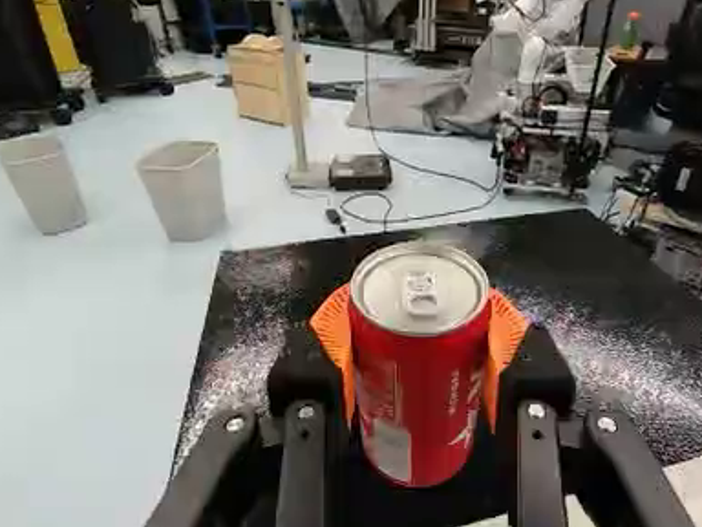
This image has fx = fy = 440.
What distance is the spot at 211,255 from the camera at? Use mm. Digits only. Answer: 2032
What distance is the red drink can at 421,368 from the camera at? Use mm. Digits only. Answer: 167
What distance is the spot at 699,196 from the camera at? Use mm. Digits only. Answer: 1268
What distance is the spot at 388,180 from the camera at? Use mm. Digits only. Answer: 2507
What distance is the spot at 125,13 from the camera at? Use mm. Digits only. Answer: 4055
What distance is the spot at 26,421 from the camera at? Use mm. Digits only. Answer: 1363
